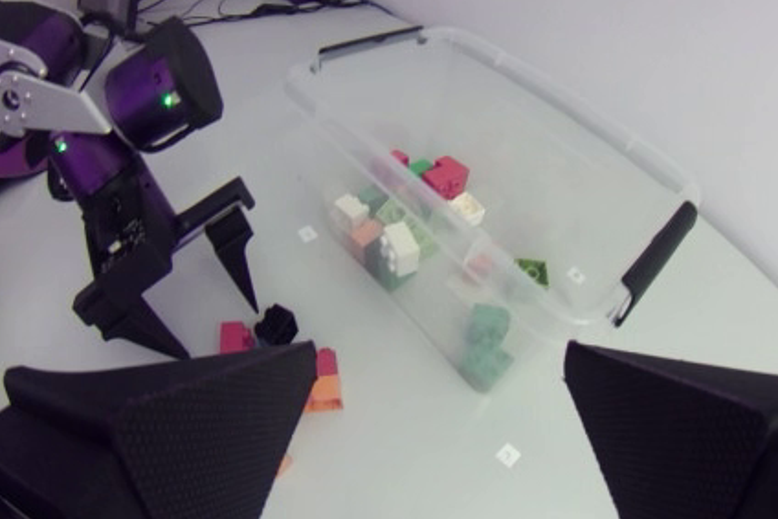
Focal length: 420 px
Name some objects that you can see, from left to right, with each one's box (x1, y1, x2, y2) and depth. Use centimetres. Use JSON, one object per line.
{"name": "red toy block", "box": [220, 321, 255, 354], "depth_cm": 29.3}
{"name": "clear plastic bin", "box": [284, 28, 699, 391], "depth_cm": 34.9}
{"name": "red toy block", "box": [316, 348, 338, 376], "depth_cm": 29.6}
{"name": "white toy block", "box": [332, 194, 369, 233], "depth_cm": 34.6}
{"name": "red toy block", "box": [349, 218, 383, 264], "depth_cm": 32.6}
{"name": "green toy block", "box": [365, 240, 417, 292], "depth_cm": 35.6}
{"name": "green toy block", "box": [374, 198, 407, 226], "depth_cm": 27.4}
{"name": "white toy block", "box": [380, 222, 420, 277], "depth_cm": 29.7}
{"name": "red toy block", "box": [422, 156, 470, 200], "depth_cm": 39.4}
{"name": "white toy block", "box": [450, 191, 484, 227], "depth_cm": 43.2}
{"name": "green toy block", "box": [461, 347, 514, 392], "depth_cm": 29.6}
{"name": "green toy block", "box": [468, 304, 510, 348], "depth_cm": 25.3}

